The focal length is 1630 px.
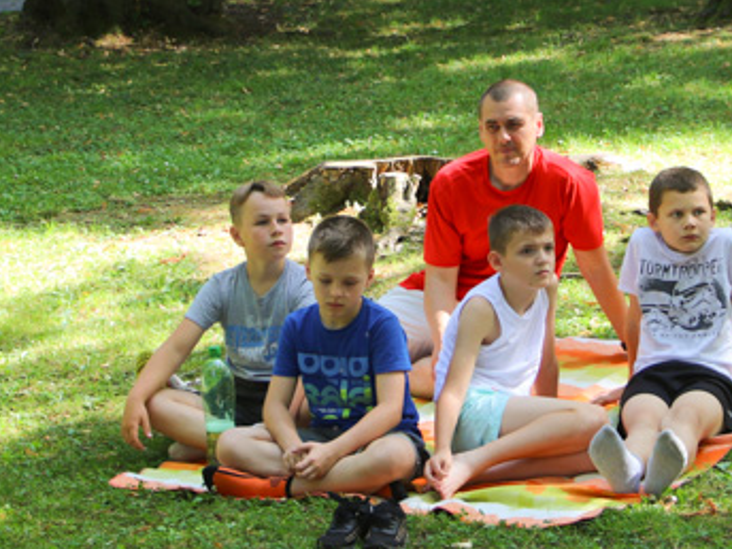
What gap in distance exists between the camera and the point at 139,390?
18.2 ft

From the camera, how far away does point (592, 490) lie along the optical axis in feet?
17.2

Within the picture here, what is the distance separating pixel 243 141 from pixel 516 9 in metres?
4.64

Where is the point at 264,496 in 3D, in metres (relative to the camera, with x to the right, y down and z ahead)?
(-0.32, 0.71, 5.28)

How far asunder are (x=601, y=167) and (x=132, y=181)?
2.72 metres

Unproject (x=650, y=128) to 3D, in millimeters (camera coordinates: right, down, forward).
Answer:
(1772, -909, 10098)

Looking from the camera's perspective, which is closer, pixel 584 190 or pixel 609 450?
pixel 609 450

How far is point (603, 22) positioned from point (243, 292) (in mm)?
8426

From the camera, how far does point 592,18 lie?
1366 cm

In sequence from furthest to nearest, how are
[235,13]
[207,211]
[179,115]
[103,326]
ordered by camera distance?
[235,13] > [179,115] > [207,211] > [103,326]

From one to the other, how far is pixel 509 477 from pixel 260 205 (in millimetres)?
1234

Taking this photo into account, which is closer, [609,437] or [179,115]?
[609,437]

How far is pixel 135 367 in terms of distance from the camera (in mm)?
6726

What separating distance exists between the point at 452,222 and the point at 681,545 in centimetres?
182

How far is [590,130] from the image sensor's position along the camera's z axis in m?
10.1

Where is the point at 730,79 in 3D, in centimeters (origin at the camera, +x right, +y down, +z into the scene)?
(254, -136, 1124)

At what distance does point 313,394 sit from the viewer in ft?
17.6

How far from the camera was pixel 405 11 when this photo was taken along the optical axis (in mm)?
14329

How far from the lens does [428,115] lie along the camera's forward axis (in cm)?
1064

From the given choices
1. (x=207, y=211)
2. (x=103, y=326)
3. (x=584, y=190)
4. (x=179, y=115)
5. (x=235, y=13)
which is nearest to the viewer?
(x=584, y=190)

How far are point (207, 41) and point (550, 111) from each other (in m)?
3.79

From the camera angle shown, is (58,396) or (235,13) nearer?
(58,396)

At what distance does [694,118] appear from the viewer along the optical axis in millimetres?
10365
